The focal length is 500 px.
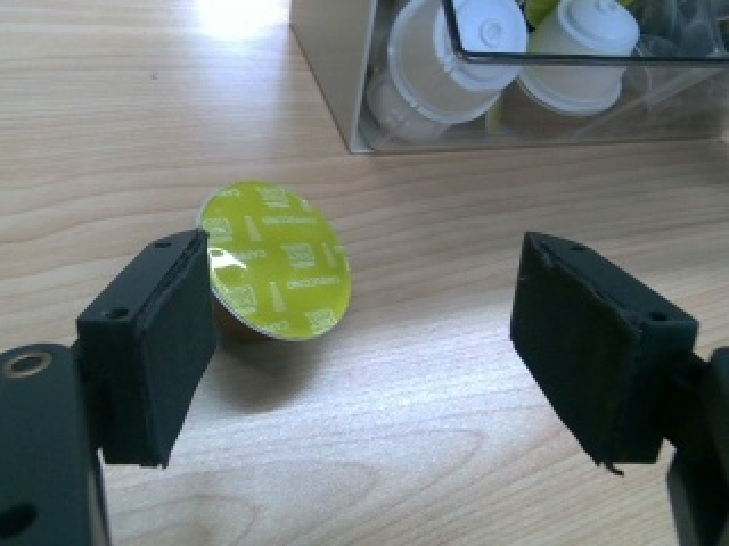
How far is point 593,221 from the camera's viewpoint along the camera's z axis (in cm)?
24.8

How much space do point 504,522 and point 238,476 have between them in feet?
0.264

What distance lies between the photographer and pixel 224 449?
0.471ft

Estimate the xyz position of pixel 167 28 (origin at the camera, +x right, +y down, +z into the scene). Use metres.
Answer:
(-0.110, -0.137, 0.268)

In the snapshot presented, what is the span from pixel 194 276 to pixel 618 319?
0.073 m

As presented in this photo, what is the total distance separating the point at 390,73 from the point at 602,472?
168mm

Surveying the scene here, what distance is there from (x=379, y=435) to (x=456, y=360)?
1.66 inches

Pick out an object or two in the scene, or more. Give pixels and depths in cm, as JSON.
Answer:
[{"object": "green-lidded capsule", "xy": [272, 265], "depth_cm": 14.4}]

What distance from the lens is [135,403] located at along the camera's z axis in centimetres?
7.3

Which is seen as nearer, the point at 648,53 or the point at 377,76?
the point at 377,76

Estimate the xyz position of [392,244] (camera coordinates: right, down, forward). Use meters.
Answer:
(0.011, -0.012, 0.208)

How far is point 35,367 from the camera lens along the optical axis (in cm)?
6.8

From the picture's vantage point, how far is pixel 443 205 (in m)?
0.230

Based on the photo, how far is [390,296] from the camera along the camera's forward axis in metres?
0.192

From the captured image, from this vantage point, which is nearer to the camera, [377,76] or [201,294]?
[201,294]

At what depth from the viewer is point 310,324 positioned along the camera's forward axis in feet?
0.470

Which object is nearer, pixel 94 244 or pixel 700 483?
pixel 700 483

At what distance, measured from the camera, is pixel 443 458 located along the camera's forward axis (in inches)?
6.21
